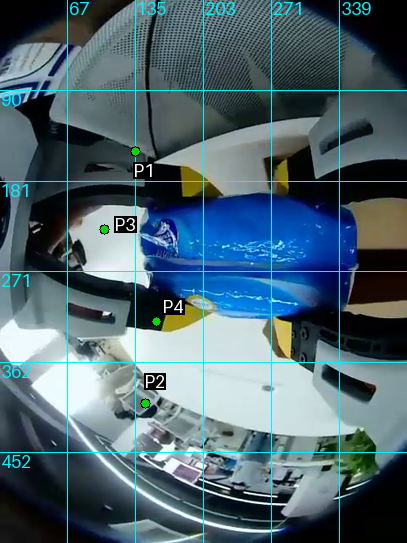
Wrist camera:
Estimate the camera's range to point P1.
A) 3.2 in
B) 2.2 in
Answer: A
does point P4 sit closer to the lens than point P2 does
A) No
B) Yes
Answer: B
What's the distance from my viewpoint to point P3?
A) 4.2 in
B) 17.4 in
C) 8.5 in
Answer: B
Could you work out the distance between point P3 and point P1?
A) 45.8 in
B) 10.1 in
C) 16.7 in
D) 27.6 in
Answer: C
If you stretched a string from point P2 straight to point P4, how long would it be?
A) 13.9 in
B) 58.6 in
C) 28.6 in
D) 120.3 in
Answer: D
